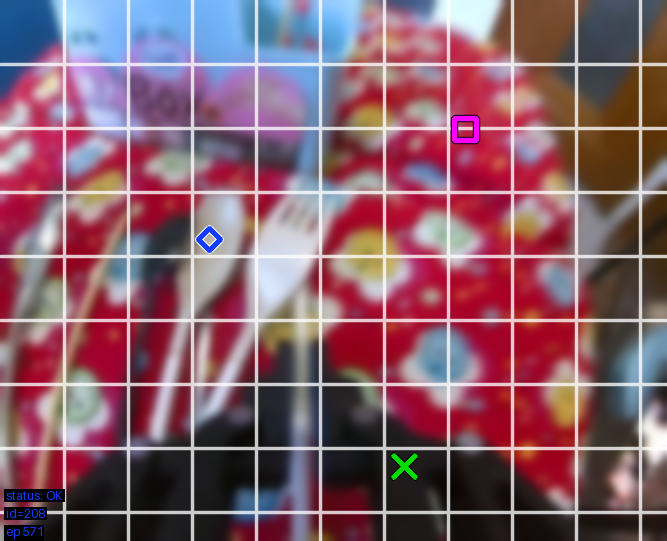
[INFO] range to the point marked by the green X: 2.4 in.
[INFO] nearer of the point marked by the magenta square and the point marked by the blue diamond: The point marked by the blue diamond.
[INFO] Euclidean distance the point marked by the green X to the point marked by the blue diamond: 4.9 in.
